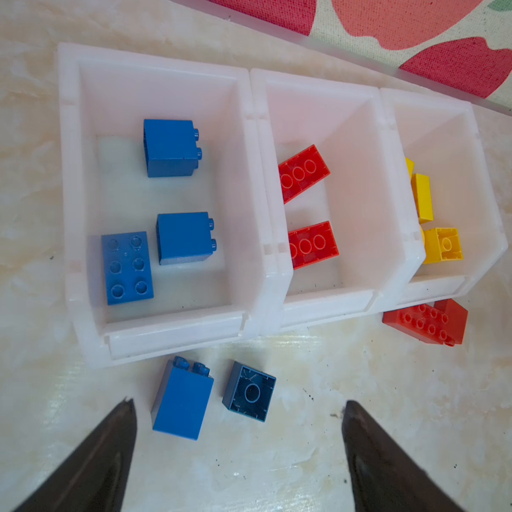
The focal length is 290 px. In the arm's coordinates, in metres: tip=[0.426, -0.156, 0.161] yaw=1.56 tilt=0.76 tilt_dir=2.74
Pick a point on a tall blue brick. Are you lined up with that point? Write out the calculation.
Tall blue brick: pixel (183, 405)
Spot straight below the gripper: (184, 364)
Gap right in the picture ~ 0.000 m
Gap up in the picture ~ -0.024 m
Picture right, in the arm's axes = (cos(yaw), sin(yaw)) = (cos(1.56), sin(1.56)) = (0.011, 1.000)
Picture up, in the arm's axes = (-sin(yaw), cos(yaw)) = (-1.000, 0.011)
Move = gap right * picture right + gap up * picture up = 0.000 * (0.011, 1.000) + (-0.024) * (-1.000, 0.011) = (0.024, 0.000) m
Target = tip + move = (0.426, -0.156) + (0.024, 0.000) = (0.450, -0.156) m
Length of the move = sqrt(0.024**2 + 0.000**2) = 0.024 m
Lined up (within 0.02 m)? 0.024 >= 0.02, so no
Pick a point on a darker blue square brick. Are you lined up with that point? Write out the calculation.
Darker blue square brick: pixel (250, 392)
Spot straight below the gripper: (184, 364)
Gap right in the picture ~ 0.055 m
Gap up in the picture ~ -0.023 m
Picture right, in the arm's axes = (cos(yaw), sin(yaw)) = (cos(1.56), sin(1.56)) = (0.011, 1.000)
Picture up, in the arm's axes = (-sin(yaw), cos(yaw)) = (-1.000, 0.011)
Move = gap right * picture right + gap up * picture up = 0.055 * (0.011, 1.000) + (-0.023) * (-1.000, 0.011) = (0.024, 0.055) m
Target = tip + move = (0.426, -0.156) + (0.024, 0.055) = (0.450, -0.101) m
Length of the move = sqrt(0.024**2 + 0.055**2) = 0.060 m
Lined up (within 0.02 m)? 0.060 >= 0.02, so no
